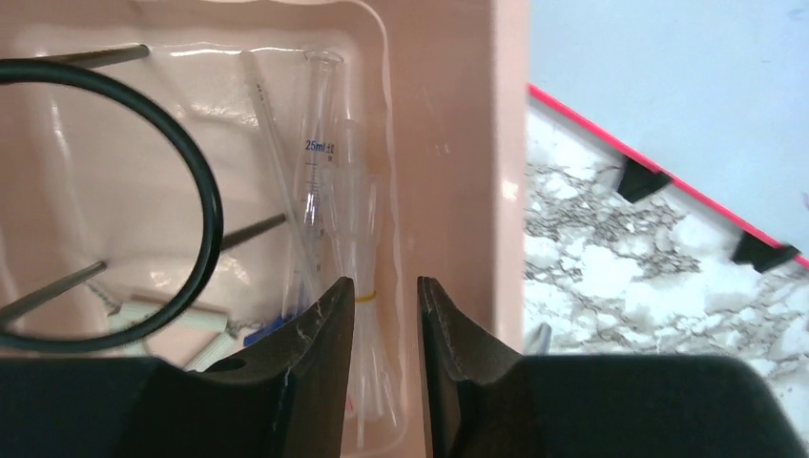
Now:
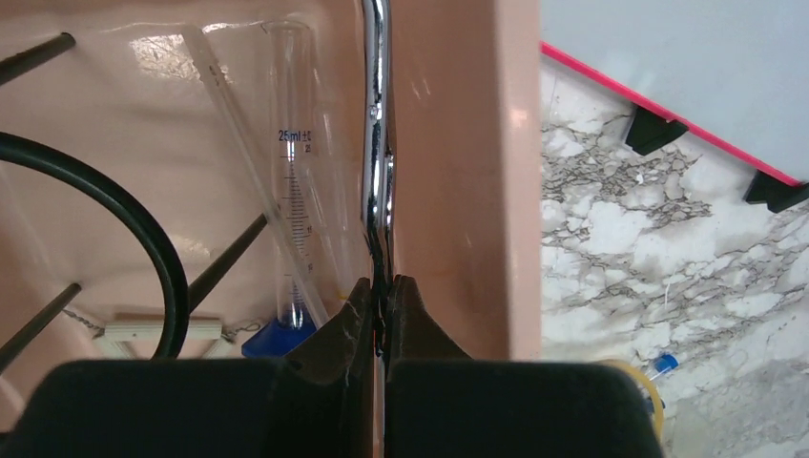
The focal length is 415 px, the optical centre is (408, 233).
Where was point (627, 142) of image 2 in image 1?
[618, 191]
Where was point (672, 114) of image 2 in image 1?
[657, 167]
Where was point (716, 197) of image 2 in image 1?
[705, 254]
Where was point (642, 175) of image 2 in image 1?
[633, 224]
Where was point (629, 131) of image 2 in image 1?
[620, 182]
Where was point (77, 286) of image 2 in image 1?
[103, 265]
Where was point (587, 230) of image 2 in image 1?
[580, 271]
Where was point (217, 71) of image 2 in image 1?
[262, 88]
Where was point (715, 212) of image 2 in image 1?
[704, 269]
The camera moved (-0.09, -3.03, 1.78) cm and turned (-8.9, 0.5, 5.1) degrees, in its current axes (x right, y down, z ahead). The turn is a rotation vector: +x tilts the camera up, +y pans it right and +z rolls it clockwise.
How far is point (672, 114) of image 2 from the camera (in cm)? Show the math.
Match in image 1: (657, 167)
Lens distortion: small
With the camera's turn undone = (657, 167) rotated by (8.9, -0.5, -5.1) degrees = (652, 76)
Disparity in y = 76 - 114 = -38 px
Pixels from centre = 76 - 233 = -157 px
Depth = (focal length · move down - pixels from centre · move ahead) / disparity = (415 · (-3.03) - (-157) · 1.78) / (-38) = (-1257.45 - (-279.46)) / (-38) = -977.99 / (-38) = 25.7 cm
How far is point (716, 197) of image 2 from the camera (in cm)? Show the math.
Match in image 1: (705, 254)
Lens distortion: small
With the camera's turn undone = (705, 254) rotated by (8.9, -0.5, -5.1) degrees = (700, 163)
Disparity in y = 163 - 197 = -34 px
Pixels from centre = 163 - 233 = -70 px
Depth = (focal length · move down - pixels from centre · move ahead) / disparity = (415 · (-3.03) - (-70) · 1.78) / (-34) = (-1257.45 - (-124.6)) / (-34) = -1132.85 / (-34) = 33.3 cm
